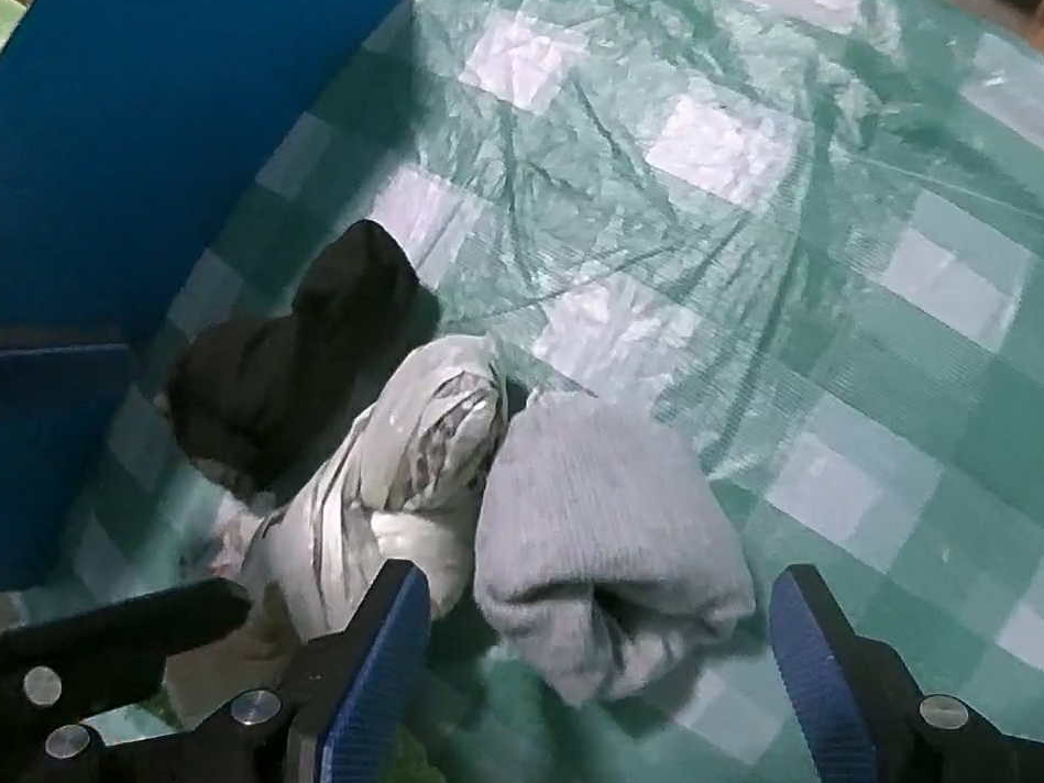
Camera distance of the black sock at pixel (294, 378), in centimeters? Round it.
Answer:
15 cm.
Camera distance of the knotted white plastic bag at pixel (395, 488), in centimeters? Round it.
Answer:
14 cm.
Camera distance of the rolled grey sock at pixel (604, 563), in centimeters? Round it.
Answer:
11 cm.
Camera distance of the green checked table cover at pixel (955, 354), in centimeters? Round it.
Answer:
14 cm.
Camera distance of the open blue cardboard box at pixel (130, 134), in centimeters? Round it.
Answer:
15 cm.
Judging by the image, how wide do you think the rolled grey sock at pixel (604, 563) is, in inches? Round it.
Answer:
2 in.
